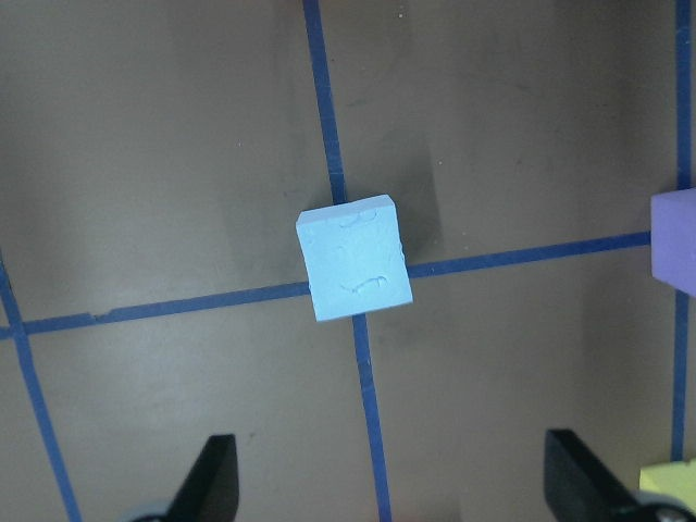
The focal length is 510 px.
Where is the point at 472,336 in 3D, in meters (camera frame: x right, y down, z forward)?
(0.090, 0.056, 0.373)

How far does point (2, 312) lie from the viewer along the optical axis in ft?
1.179

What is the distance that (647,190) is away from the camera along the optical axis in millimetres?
350

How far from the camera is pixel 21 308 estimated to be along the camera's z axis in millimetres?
359

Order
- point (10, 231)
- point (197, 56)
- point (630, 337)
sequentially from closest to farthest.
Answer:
point (197, 56) → point (10, 231) → point (630, 337)

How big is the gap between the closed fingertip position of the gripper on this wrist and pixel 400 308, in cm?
20.9

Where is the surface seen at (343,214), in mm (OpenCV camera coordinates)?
(-4, -27, 294)

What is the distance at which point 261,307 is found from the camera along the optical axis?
0.363 meters

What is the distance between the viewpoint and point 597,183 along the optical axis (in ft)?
1.142

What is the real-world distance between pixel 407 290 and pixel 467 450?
171 millimetres

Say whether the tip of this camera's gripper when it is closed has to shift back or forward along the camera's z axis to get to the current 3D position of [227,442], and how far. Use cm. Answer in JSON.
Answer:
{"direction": "back", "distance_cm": 2.0}

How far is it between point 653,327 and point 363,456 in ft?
0.783

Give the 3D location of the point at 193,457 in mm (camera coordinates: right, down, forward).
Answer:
(-122, 152, 391)

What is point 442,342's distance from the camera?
37.4 centimetres

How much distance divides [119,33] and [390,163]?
0.627ft

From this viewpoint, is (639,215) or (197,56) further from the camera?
(639,215)

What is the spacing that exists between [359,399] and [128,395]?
17.2 centimetres

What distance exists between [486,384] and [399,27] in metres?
0.259

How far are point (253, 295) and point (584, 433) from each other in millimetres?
277

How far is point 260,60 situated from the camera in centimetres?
32.3

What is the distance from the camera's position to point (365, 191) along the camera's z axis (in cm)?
34.6

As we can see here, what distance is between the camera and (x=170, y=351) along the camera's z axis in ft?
1.213

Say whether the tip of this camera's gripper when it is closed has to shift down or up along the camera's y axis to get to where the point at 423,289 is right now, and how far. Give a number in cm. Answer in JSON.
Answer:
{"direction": "up", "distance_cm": 3.7}

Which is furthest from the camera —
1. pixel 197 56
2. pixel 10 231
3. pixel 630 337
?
pixel 630 337

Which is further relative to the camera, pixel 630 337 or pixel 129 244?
pixel 630 337

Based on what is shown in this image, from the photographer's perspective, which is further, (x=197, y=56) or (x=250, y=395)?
(x=250, y=395)

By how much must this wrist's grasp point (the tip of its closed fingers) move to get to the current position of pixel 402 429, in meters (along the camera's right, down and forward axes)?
(0.029, 0.072, 0.230)
